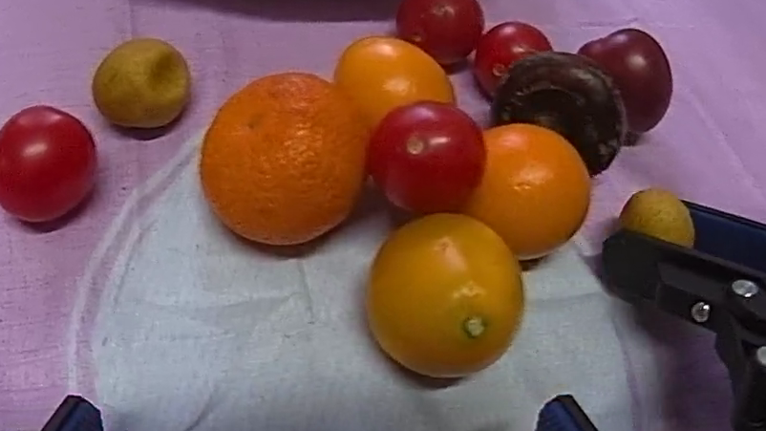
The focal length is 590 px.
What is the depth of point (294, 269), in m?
0.153
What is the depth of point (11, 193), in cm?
13.5
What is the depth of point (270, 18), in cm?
20.2
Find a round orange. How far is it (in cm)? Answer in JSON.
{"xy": [281, 154], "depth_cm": 13.4}
